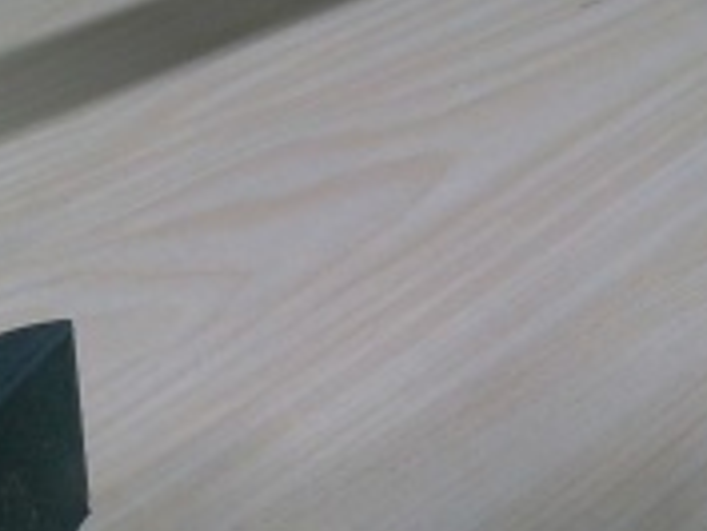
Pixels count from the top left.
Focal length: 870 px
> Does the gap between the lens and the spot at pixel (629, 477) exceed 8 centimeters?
yes
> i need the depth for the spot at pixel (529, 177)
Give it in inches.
Depth: 9.4 inches.
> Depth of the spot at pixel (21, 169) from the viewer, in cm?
Approximately 24.2 centimeters.
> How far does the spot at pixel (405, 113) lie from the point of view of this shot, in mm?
Its depth is about 260 millimeters.
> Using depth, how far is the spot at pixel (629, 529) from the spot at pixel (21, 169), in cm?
Around 18.2 centimeters, point to point.
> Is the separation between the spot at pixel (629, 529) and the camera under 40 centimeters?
yes
